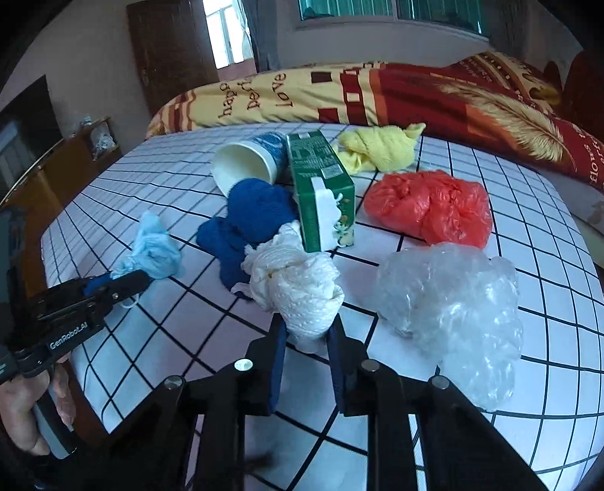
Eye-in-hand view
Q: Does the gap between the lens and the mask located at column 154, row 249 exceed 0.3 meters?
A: No.
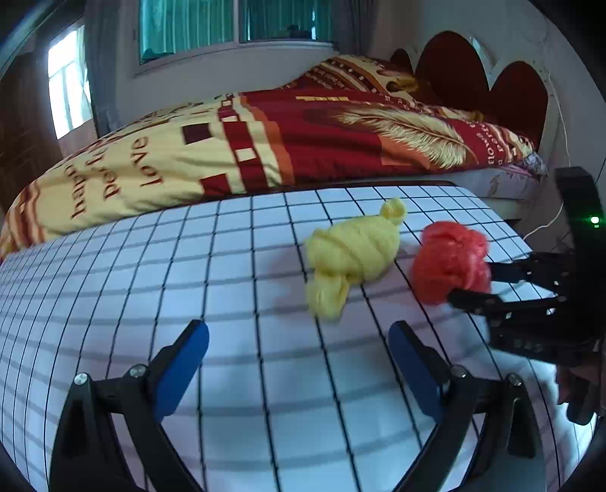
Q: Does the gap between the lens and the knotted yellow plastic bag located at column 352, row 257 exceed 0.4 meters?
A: No.
